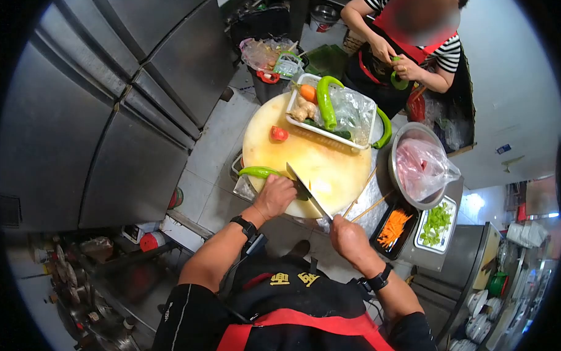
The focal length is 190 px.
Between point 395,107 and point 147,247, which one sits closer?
point 395,107

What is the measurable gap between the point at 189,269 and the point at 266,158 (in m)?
0.374

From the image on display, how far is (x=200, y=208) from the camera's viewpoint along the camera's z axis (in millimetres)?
1348

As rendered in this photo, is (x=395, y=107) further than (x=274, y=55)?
No

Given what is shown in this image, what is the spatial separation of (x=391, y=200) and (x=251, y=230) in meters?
0.474

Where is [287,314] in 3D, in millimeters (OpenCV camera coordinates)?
(9, 222, 243)

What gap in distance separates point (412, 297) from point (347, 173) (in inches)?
16.19

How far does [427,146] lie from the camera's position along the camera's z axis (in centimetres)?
50.6

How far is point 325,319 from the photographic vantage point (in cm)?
25.0

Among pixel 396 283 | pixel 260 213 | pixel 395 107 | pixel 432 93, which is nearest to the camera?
pixel 396 283

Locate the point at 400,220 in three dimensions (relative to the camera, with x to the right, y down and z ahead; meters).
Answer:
(0.430, 0.161, 0.564)

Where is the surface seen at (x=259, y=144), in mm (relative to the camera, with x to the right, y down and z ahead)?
(-64, -93, 562)

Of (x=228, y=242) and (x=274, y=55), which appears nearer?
(x=228, y=242)

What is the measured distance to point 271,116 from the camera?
1.883 feet

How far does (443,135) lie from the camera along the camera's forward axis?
1409 millimetres

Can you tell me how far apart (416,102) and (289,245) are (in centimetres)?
180.2

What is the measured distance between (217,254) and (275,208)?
189 mm

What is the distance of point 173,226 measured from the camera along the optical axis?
1.138 metres

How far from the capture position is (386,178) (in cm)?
61.6

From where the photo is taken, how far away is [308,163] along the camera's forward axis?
0.567m

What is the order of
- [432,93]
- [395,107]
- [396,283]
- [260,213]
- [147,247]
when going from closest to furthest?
[396,283] < [260,213] < [395,107] < [147,247] < [432,93]

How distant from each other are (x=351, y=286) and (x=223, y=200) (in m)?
1.171

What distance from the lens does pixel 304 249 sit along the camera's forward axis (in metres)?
1.257
